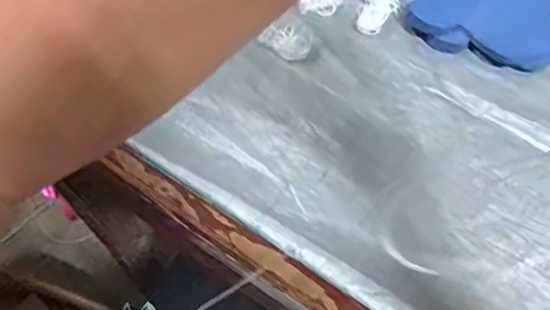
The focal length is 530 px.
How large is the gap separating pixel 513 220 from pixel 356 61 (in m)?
0.185

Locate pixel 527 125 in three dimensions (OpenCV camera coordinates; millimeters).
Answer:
(214, -25, 445)

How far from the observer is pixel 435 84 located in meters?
0.461

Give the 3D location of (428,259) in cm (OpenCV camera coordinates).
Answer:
(11.2, 7.6, 38.3)

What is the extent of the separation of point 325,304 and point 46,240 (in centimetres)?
92.0

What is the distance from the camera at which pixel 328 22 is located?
0.486 metres

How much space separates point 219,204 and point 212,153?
0.159ft

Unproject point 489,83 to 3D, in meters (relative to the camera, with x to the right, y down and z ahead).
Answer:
(0.189, -0.063, 0.464)

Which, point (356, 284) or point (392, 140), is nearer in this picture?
point (356, 284)

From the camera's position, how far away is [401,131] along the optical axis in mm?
437

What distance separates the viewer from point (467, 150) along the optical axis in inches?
16.99

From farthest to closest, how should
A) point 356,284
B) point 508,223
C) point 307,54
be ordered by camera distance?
point 307,54
point 508,223
point 356,284

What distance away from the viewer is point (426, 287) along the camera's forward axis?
370mm

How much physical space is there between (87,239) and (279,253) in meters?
0.898

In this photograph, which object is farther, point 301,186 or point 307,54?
point 307,54

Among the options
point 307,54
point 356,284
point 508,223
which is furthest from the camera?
point 307,54

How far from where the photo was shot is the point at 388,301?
1.168 ft

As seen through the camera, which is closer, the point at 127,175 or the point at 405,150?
the point at 127,175

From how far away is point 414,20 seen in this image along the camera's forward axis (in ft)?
1.605

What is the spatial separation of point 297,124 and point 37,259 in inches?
34.69

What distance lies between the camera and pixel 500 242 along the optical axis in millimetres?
394

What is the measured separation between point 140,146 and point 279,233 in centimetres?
12.8

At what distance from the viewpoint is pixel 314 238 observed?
1.252ft
